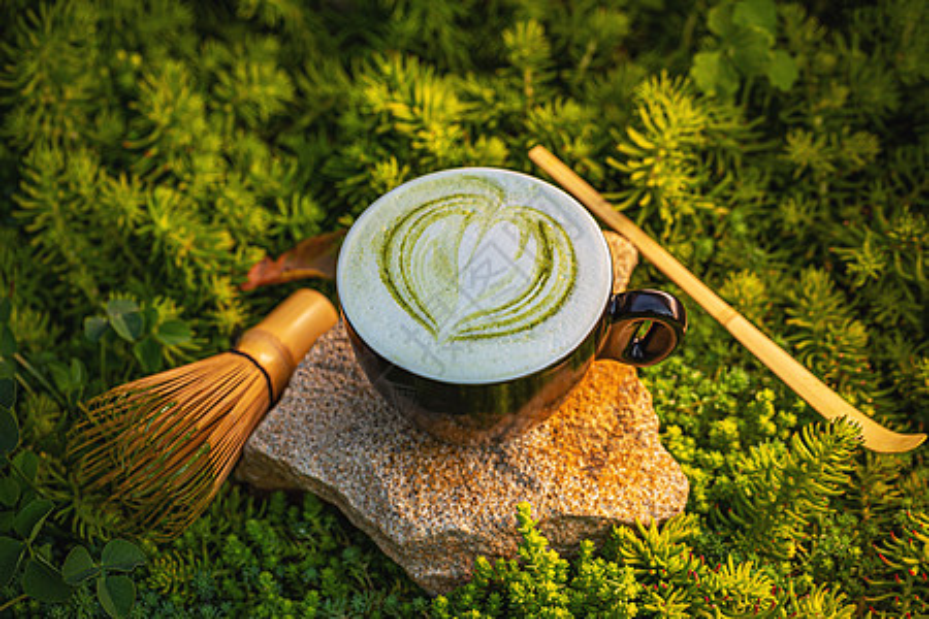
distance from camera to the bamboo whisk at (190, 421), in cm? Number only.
39.5

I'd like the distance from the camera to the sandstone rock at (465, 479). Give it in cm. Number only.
38.3

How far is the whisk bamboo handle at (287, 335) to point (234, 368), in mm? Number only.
29

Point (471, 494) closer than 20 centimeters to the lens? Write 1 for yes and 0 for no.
0

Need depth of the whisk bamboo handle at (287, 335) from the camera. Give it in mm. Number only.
433

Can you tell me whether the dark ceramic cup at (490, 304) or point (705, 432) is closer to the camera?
dark ceramic cup at (490, 304)

